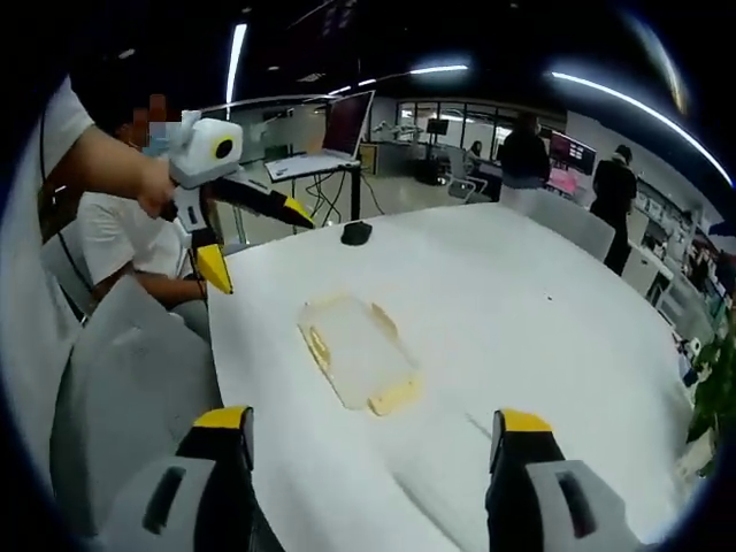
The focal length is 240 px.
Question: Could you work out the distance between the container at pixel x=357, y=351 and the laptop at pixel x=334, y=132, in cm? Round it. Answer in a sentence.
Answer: The actual distance between the container at pixel x=357, y=351 and the laptop at pixel x=334, y=132 is close to 80 cm.

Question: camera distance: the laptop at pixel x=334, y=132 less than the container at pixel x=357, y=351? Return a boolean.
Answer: false

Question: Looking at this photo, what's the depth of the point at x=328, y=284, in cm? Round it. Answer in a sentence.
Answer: The distance from the camera to the point at x=328, y=284 comes out to 42 cm.

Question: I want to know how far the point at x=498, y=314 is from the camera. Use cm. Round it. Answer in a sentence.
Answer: Measured from the camera, the point at x=498, y=314 is 38 cm away.

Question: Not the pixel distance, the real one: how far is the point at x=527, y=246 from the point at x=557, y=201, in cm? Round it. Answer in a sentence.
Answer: The straight-line distance between the point at x=527, y=246 and the point at x=557, y=201 is 46 cm.

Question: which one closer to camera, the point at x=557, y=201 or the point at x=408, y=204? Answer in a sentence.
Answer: In the depth comparison of the point at x=557, y=201 and the point at x=408, y=204, the closer one is the point at x=557, y=201.

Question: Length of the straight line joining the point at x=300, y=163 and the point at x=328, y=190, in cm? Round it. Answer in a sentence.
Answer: The point at x=300, y=163 and the point at x=328, y=190 sit about 280 cm from each other.

